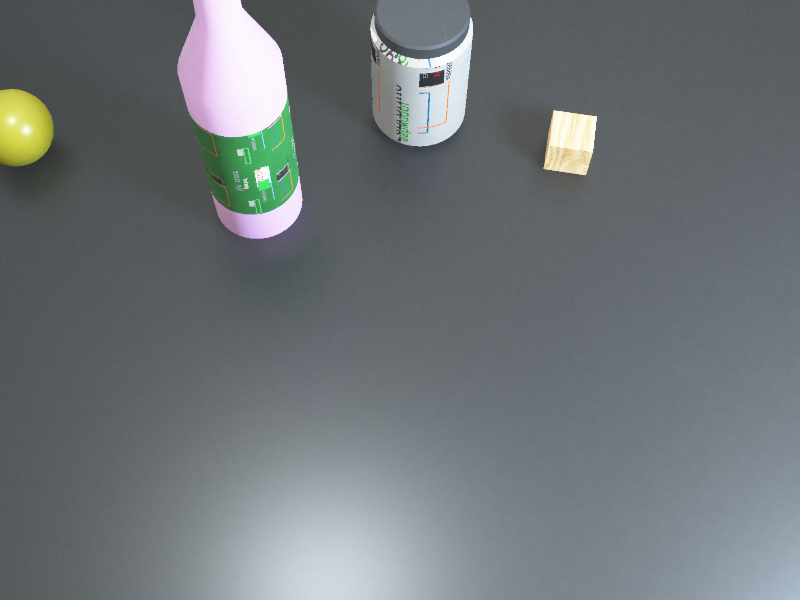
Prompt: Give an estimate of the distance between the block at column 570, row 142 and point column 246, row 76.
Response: My estimate is 31.1 centimetres.

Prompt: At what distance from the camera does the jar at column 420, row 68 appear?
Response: Roughly 84.9 centimetres from the viewpoint.

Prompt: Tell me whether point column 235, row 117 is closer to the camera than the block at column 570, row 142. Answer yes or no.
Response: Yes.

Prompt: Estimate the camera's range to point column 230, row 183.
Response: It's 83.3 centimetres away.

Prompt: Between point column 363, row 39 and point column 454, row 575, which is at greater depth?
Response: Point column 363, row 39 lies farther out.

